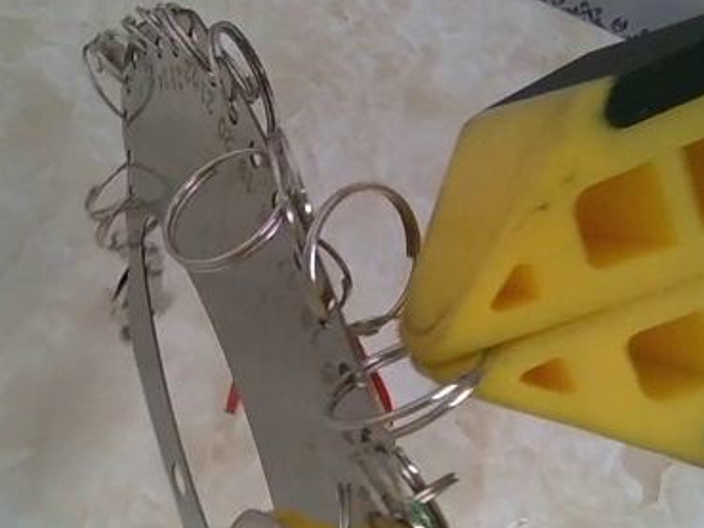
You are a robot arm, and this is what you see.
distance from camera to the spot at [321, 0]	52.0 centimeters
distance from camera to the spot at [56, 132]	39.9 centimeters
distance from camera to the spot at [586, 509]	36.7 centimeters
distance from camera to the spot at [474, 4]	56.9 centimeters
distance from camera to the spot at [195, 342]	35.6 centimeters
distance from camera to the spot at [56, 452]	31.0 centimeters
